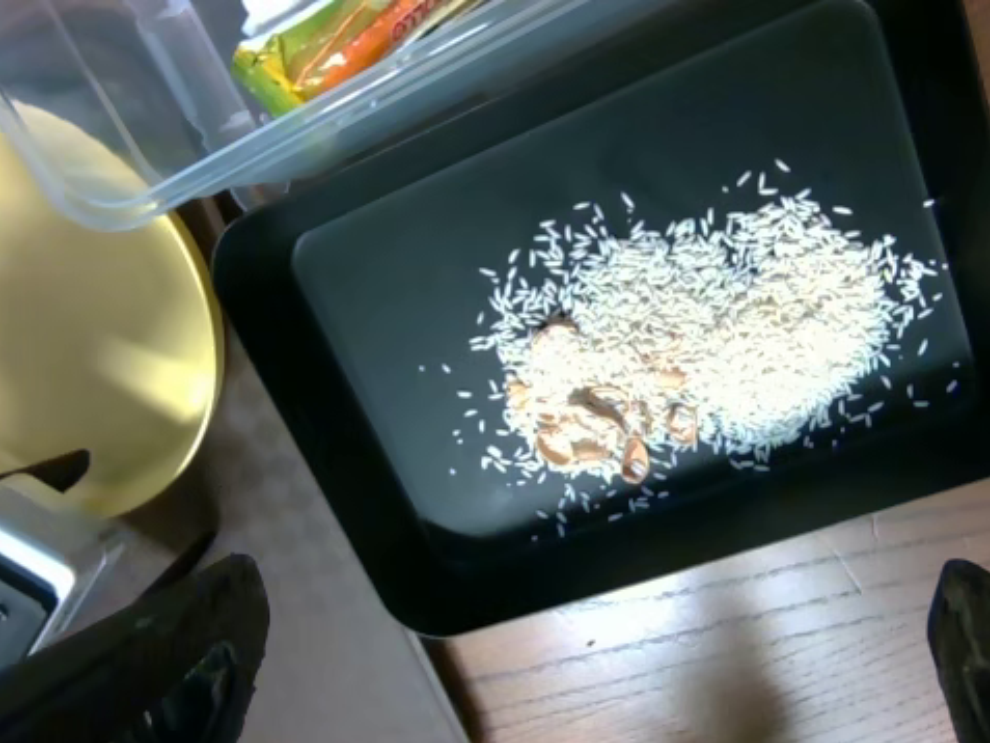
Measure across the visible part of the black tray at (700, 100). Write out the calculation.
Real size ≈ 20.2 cm
Edge pixels: (564, 66), (712, 557)
Size in pixels = √((712 − 564)² + (557 − 66)²) = 513 px
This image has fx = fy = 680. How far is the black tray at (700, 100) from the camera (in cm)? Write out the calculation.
Distance = focal length × real size ÷ size in pixels = 680 × 20.2 ÷ 513 = 26.8 cm
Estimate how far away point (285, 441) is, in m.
0.307
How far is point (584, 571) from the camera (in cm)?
29.5
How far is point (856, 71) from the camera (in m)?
0.242
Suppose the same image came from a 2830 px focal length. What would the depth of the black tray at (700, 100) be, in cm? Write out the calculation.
Distance = focal length × real size ÷ size in pixels = 2830 × 20.2 ÷ 513 = 111.4 cm
